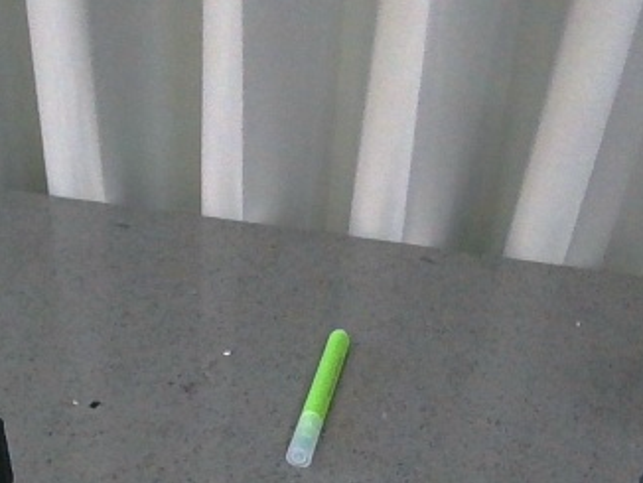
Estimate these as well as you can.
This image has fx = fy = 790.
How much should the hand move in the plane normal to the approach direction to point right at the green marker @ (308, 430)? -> 0.030 m right and 0.252 m down
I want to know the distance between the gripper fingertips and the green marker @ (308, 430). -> 0.396 m
